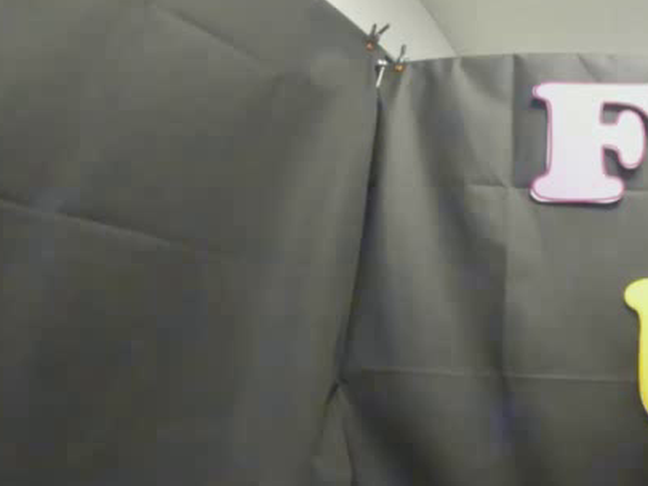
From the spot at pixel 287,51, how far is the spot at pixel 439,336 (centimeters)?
About 75.3cm, straight-line.
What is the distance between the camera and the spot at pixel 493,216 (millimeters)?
It's about 993mm away.
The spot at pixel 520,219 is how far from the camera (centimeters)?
Estimated at 96.6cm.
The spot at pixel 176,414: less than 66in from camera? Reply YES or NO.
YES.
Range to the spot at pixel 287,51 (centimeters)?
Estimated at 105.1cm.
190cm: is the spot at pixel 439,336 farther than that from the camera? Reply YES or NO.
NO.
